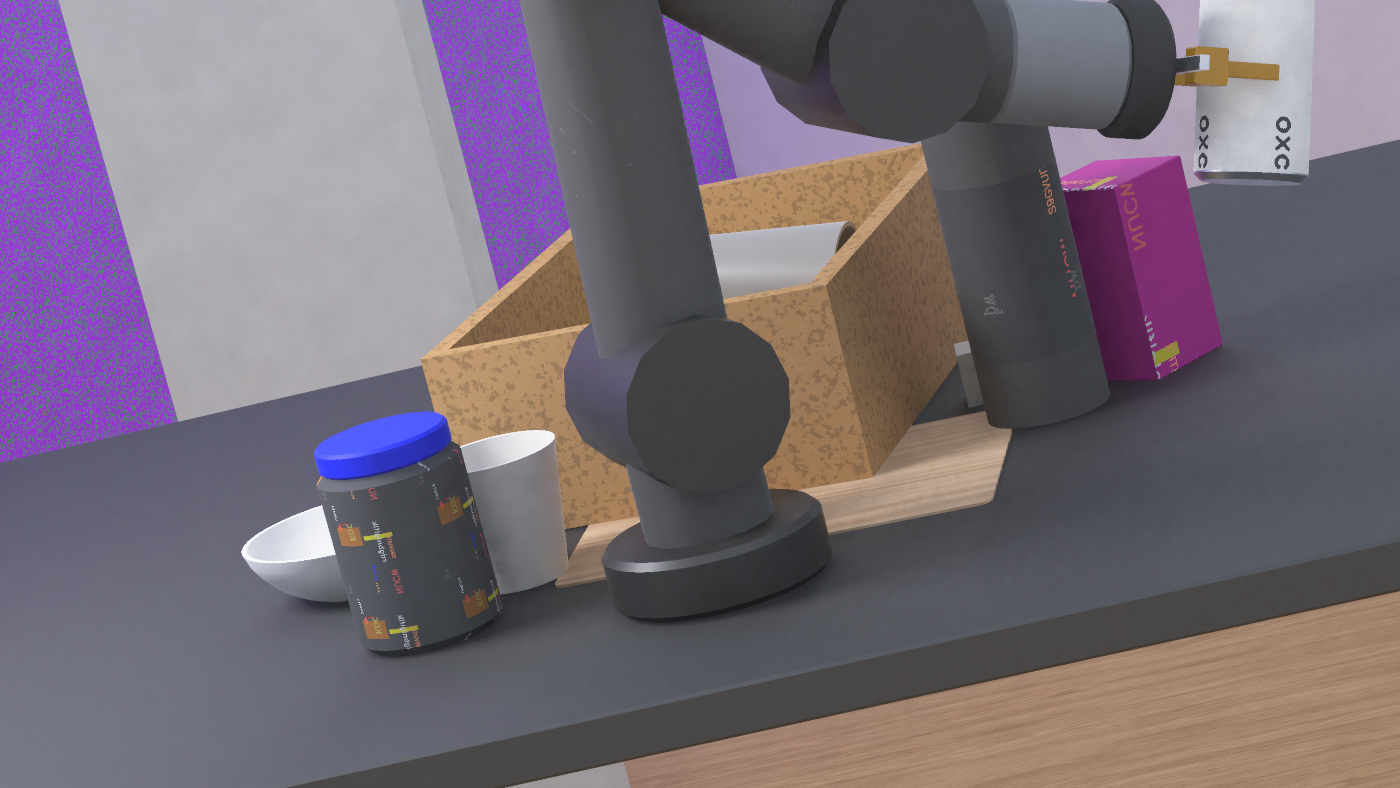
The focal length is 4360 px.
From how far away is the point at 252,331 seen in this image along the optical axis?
4299 millimetres

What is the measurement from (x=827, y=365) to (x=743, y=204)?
39.4cm

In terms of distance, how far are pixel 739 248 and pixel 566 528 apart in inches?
8.89

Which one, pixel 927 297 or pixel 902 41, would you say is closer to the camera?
pixel 902 41

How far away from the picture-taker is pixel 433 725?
2326mm

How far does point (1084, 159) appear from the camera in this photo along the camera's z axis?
230.15 inches

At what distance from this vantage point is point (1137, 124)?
247.4 centimetres

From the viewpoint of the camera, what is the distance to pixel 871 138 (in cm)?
606.5

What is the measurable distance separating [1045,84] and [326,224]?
190.9 centimetres

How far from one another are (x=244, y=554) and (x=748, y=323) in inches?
13.24

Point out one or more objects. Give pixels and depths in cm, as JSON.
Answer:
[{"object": "box", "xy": [1141, 265], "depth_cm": 264.0}]

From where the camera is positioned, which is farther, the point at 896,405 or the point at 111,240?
the point at 111,240

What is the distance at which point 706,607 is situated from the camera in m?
2.38

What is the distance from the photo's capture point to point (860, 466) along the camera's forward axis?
101.97 inches

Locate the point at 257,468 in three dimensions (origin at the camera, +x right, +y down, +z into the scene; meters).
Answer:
(-0.307, 0.052, 3.028)

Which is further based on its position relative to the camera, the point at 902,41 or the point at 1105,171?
the point at 1105,171

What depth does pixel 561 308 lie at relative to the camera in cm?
285.4

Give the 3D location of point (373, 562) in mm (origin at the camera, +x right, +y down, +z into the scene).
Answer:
(-184, 95, 2453)
